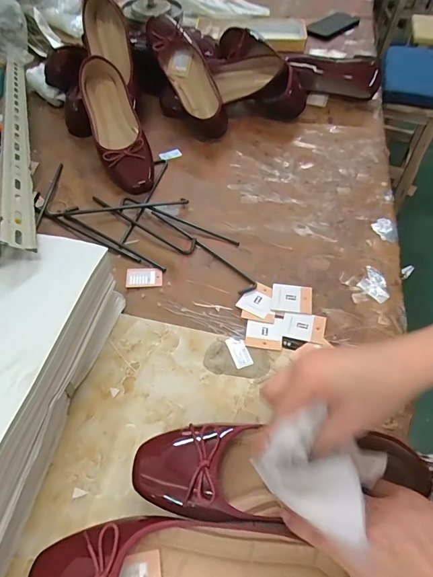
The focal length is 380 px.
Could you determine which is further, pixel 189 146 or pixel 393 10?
pixel 393 10

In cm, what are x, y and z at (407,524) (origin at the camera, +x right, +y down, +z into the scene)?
(13.0, 16.1, 25.9)

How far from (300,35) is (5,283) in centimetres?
95.2

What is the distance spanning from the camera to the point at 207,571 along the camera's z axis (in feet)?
1.038

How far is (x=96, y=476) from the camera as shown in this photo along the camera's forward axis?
36.9 cm

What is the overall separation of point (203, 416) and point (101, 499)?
12.2 cm

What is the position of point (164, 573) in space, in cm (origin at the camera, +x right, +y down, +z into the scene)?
(-4.3, 23.4, 31.3)

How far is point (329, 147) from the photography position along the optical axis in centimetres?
72.8

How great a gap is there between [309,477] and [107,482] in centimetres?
19.9

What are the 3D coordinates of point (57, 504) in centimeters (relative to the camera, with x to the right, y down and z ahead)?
(-14.8, 20.0, 35.4)

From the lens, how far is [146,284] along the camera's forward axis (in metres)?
0.520

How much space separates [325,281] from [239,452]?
0.257 meters

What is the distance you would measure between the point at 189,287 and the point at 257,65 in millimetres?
487

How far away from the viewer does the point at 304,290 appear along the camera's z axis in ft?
1.658

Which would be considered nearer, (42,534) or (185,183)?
(42,534)

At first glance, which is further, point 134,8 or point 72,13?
point 72,13

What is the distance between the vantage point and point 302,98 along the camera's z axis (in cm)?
76.9

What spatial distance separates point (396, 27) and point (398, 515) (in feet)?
7.997

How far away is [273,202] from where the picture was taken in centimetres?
63.6

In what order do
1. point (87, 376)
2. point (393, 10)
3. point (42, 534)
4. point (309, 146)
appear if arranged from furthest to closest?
point (393, 10) > point (309, 146) > point (87, 376) > point (42, 534)

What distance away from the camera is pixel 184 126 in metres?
0.745

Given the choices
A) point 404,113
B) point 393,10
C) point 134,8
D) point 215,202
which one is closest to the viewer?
point 215,202

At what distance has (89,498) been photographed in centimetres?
35.7
